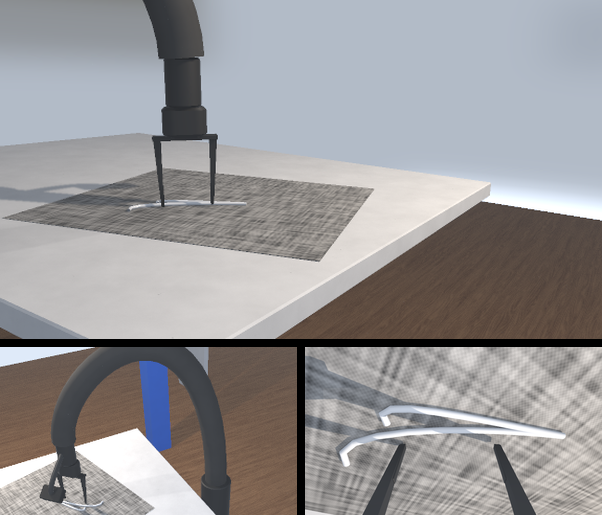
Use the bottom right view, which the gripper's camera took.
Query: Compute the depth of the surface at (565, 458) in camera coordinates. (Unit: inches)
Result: approximately 5.7 in
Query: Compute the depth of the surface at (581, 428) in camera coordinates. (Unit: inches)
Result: approximately 5.0 in
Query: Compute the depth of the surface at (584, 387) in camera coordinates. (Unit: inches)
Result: approximately 4.2 in
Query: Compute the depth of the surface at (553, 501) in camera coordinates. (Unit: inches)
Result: approximately 7.4 in
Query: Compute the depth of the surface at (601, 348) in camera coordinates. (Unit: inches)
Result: approximately 3.6 in
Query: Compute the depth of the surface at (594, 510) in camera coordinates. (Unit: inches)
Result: approximately 8.1 in
